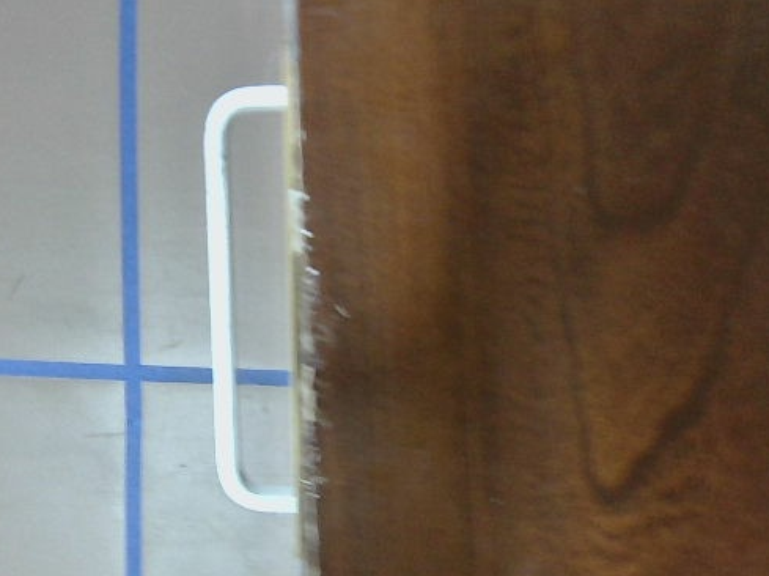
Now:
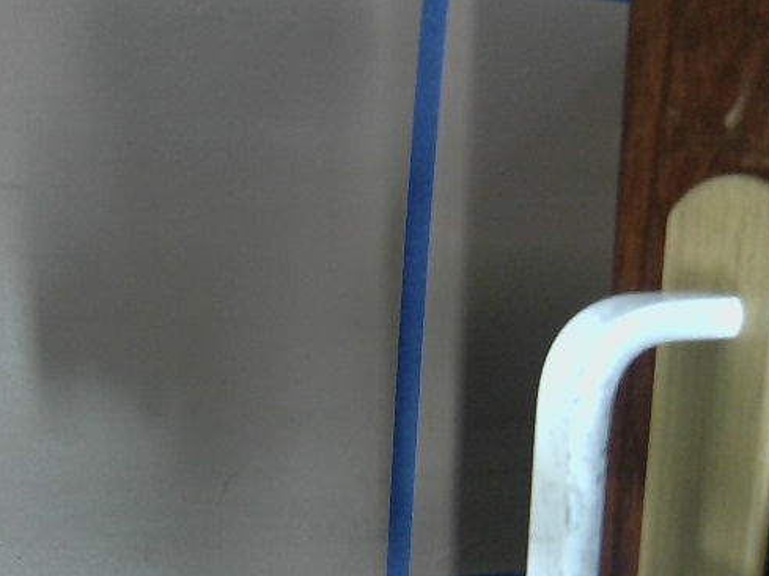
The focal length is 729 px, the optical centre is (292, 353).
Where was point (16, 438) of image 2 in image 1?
out of view
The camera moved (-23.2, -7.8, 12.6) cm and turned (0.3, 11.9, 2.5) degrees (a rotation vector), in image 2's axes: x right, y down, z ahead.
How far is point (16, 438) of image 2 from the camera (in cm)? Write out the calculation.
In image 1: out of view, so can't triangulate
Depth ≈ 25.3 cm
